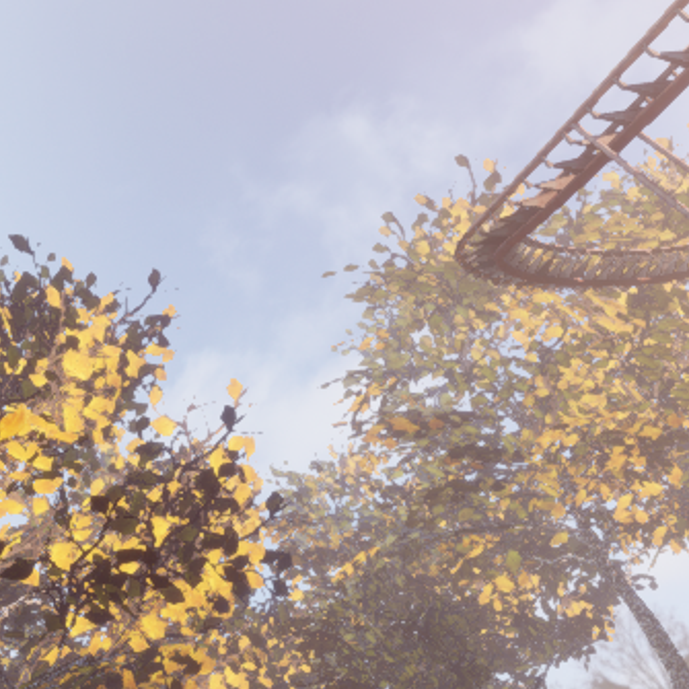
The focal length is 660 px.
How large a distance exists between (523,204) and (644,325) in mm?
21407

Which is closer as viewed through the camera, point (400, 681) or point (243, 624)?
point (400, 681)

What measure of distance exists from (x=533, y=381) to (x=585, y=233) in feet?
32.4

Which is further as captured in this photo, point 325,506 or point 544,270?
point 325,506

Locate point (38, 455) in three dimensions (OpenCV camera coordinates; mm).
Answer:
(-9089, 3303, 18457)

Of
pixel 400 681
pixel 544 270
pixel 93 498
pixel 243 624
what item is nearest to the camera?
pixel 93 498

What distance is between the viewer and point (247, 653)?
42294 millimetres

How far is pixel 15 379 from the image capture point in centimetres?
2549

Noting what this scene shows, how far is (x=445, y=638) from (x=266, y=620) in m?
12.8

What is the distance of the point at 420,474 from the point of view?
4469cm

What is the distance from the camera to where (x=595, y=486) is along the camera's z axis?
40830 mm

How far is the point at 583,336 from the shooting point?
136 ft

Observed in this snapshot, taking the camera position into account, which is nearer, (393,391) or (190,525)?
(190,525)

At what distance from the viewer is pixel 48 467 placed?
18.9 meters

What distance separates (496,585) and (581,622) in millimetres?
8683

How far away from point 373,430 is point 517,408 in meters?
16.5

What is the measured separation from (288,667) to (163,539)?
32.8m

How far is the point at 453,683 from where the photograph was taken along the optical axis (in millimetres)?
36703

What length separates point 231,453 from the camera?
2495 cm

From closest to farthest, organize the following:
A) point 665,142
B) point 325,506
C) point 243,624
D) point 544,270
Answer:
point 544,270 < point 665,142 < point 243,624 < point 325,506

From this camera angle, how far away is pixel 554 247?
29.2 metres

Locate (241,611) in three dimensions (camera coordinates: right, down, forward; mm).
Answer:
(-6787, 17079, 42256)

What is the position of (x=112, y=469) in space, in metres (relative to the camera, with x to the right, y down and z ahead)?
(-16.19, 8.70, 43.99)
